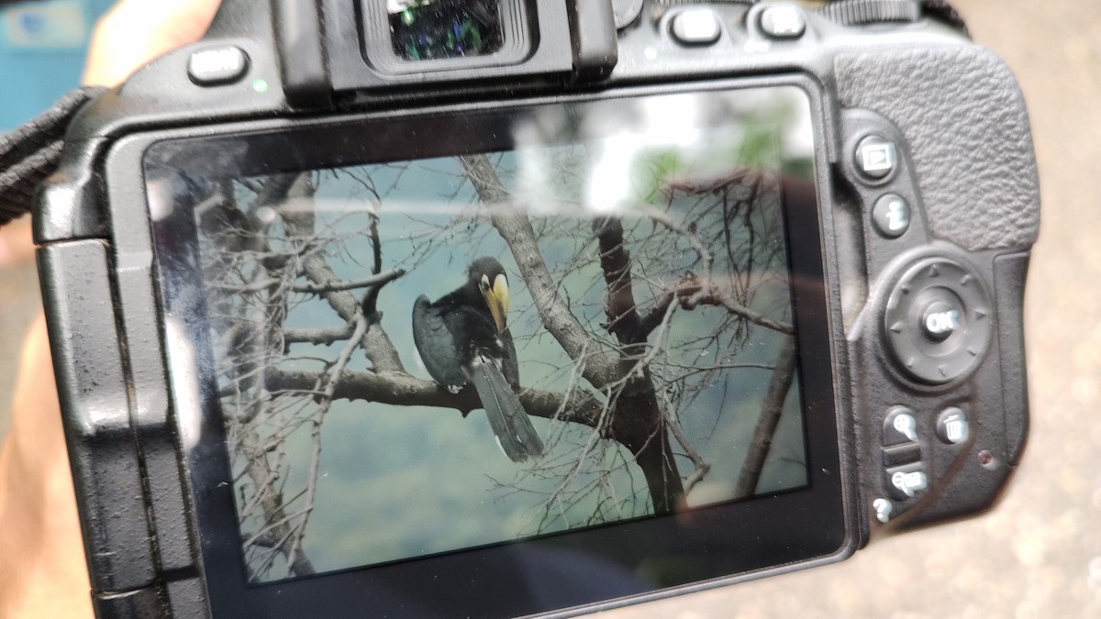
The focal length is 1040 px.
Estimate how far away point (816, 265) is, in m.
0.127
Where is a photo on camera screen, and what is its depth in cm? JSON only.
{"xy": [511, 332], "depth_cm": 12.2}
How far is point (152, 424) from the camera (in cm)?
11.2
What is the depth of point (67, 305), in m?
0.110
